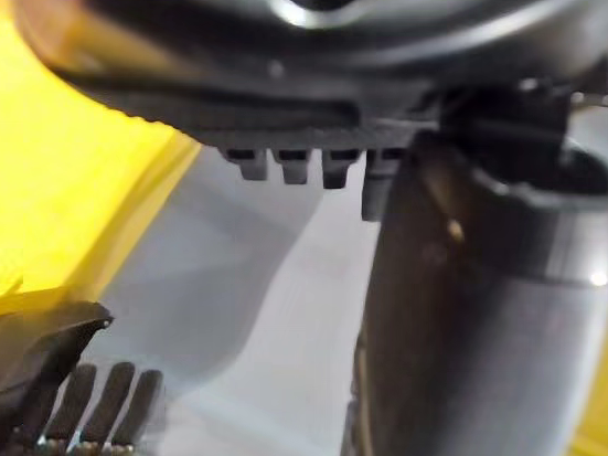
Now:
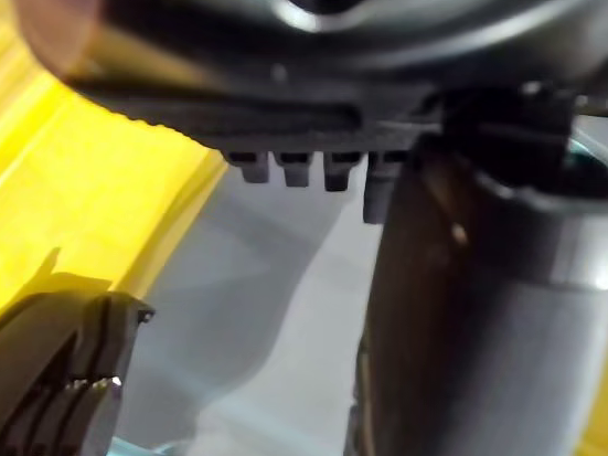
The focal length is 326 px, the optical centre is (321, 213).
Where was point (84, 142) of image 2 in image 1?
[14, 102]
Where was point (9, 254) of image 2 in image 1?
out of view
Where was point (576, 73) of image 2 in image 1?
on the gripper
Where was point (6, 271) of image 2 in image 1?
out of view
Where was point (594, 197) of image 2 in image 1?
on the gripper
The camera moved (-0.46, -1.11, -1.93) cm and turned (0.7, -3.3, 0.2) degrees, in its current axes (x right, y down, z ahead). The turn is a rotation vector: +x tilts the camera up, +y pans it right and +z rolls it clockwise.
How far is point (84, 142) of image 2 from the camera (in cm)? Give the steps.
In image 1: (14, 102)
Lens distortion: small
Without the rotation = (14, 102) rotated by (-0.7, 3.3, -0.2) degrees = (48, 113)
Parallax in x = 48 - 84 = -36 px
Pixels from centre = 48 - 321 = -273 px
Depth = (focal length * move right - pixels from centre * move ahead) / parallax = (326 * (-0.46) - (-273) * (-1.93)) / (-36) = (-149.96 - 526.89) / (-36) = -676.85 / (-36) = 18.8 cm
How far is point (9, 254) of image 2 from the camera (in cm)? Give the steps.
In image 1: out of view, so can't triangulate
Depth by eye: about 16.6 cm
